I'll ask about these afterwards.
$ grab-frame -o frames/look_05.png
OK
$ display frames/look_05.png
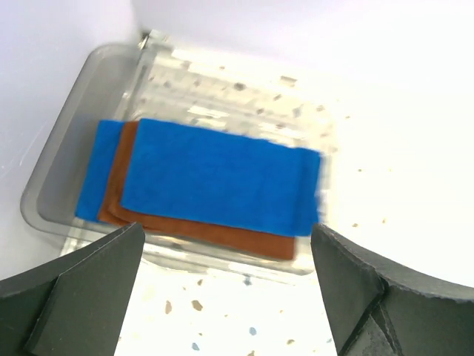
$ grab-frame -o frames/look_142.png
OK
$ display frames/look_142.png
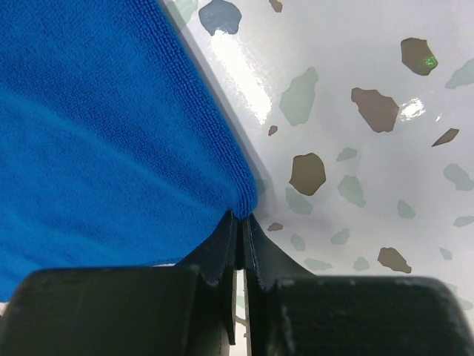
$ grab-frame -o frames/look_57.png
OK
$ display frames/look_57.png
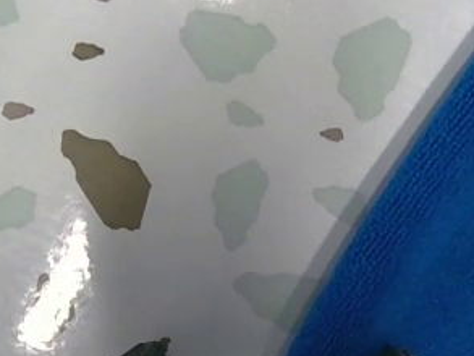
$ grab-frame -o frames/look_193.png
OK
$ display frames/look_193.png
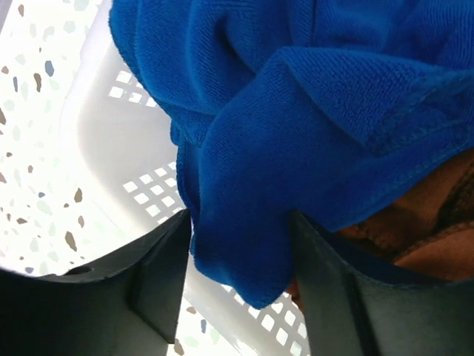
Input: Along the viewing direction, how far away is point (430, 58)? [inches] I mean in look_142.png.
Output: Approximately 3.7 in.
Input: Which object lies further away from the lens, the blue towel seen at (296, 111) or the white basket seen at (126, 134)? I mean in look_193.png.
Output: The white basket.
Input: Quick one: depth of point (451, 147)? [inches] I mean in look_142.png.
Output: Approximately 4.2 in.
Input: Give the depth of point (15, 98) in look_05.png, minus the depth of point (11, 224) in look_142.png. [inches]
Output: 4.8 in.
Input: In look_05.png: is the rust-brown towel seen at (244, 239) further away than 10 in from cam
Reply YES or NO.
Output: YES.
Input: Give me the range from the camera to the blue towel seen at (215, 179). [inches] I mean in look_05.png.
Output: Approximately 17.3 in.
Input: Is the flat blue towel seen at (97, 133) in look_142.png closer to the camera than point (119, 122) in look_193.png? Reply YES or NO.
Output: YES.
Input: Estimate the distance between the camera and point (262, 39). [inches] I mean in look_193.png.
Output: Approximately 4.7 in.
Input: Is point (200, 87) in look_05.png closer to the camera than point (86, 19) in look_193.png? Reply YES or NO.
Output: NO.
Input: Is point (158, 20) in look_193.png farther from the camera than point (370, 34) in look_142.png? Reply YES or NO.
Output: YES.
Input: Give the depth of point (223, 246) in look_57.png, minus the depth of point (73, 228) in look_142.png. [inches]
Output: -1.5 in.
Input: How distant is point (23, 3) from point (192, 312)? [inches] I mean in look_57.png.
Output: Approximately 3.0 in.
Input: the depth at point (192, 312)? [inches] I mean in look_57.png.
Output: Approximately 5.9 in.
